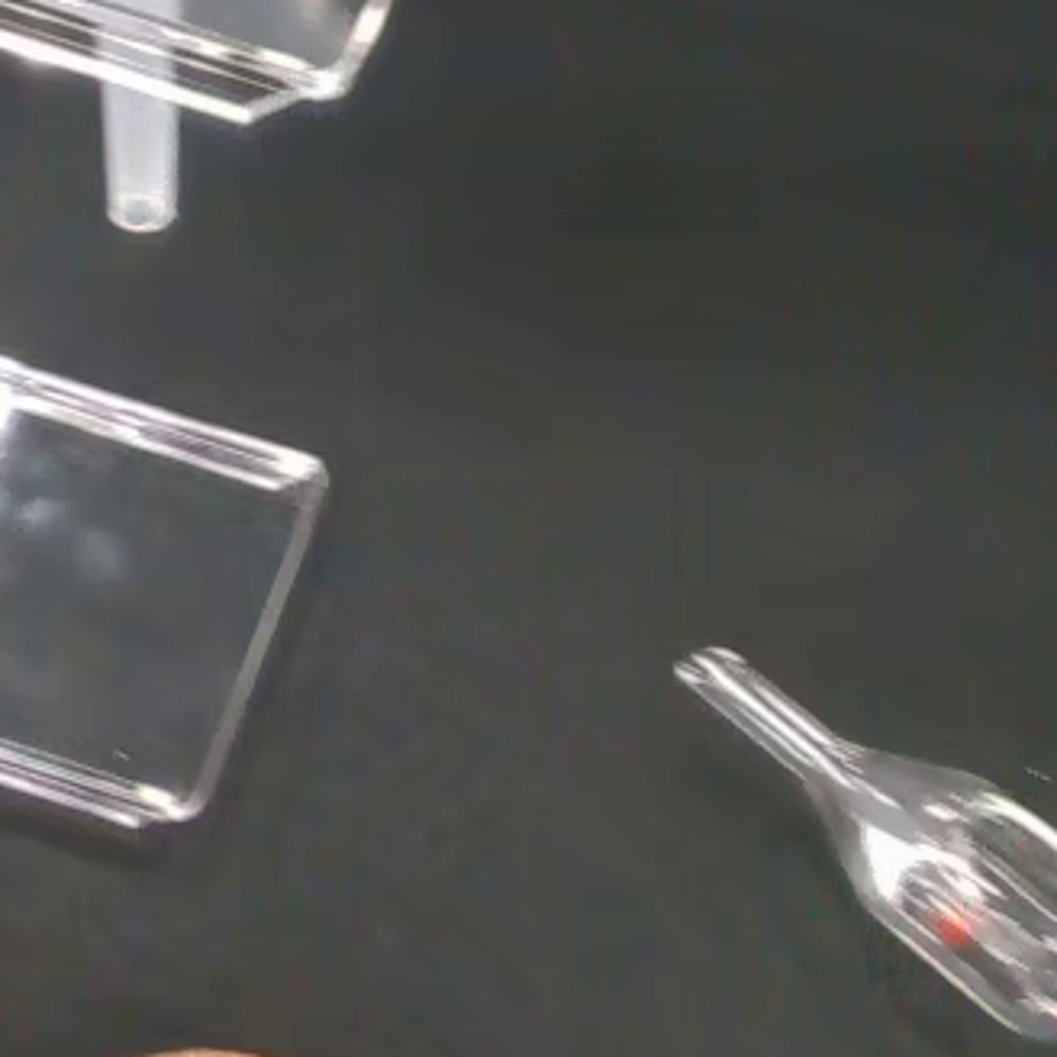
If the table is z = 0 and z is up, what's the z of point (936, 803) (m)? About 0.020 metres
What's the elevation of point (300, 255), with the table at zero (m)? About 0.000 metres
